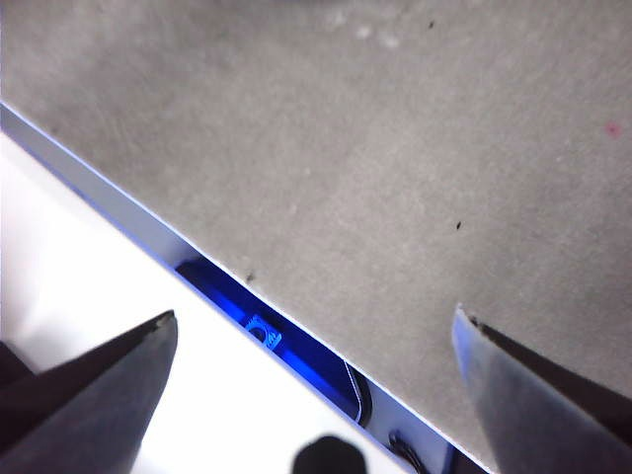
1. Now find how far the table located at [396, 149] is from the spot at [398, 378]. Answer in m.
0.172
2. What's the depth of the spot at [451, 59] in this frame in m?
0.355
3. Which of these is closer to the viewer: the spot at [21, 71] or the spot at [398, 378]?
spot at [398, 378]
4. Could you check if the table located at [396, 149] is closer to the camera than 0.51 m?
yes
